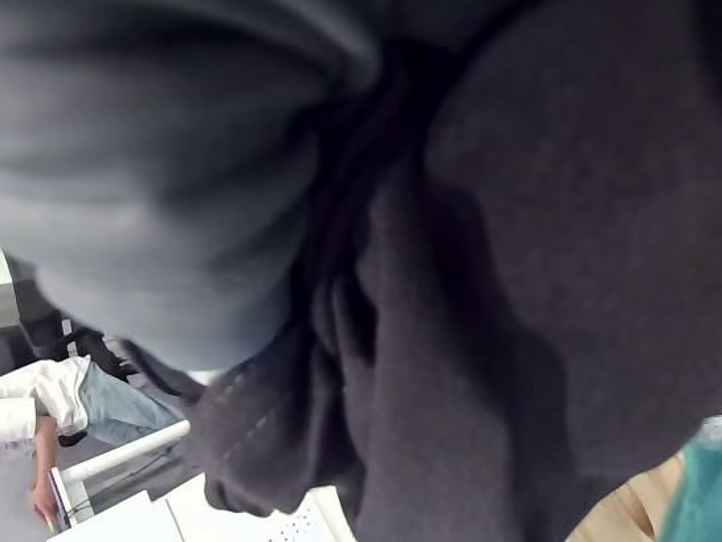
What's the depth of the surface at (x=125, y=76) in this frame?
~5.1 cm

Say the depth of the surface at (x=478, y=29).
~7.2 cm

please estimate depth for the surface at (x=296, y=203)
~7.2 cm

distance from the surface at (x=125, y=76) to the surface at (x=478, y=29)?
~5.4 cm

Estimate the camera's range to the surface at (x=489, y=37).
~7.2 cm

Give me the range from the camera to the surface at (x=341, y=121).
~7.1 cm

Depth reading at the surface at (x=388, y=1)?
~6.4 cm

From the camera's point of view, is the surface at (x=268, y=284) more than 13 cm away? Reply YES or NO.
NO

